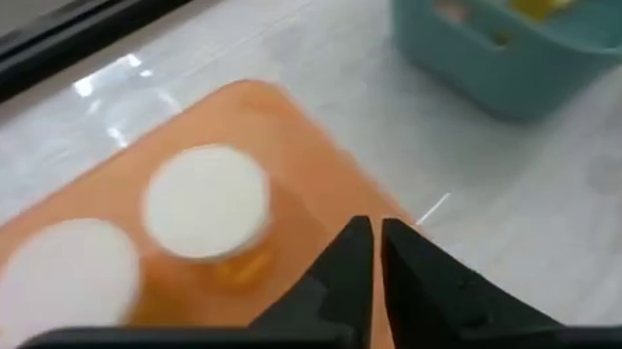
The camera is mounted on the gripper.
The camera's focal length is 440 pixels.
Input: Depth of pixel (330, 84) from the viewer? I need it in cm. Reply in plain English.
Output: About 27.3 centimeters.
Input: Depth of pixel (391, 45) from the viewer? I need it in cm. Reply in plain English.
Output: About 28.4 centimeters.
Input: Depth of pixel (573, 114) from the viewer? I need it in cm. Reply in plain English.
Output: About 26.0 centimeters.
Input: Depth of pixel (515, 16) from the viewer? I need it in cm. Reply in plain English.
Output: About 19.0 centimeters.
